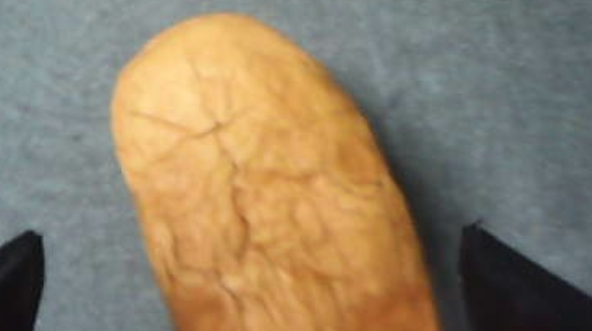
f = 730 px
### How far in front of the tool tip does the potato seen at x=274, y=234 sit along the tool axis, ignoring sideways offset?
It's 0.3 inches.

